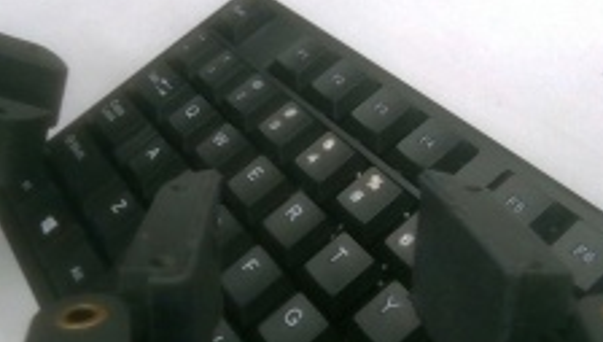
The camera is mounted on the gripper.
Work out how far the spot at pixel 103,84 is from the camera's viewpoint.
About 24.5 centimeters.
Work out how far the spot at pixel 367,162 is from the camera's viewpoint.
About 16.4 centimeters.
Work out how far the spot at pixel 327,100 is from the camera's viewpoint.
About 18.0 centimeters.
Work out how far the spot at pixel 197,270 is from the camera's viewpoint.
About 7.5 centimeters.
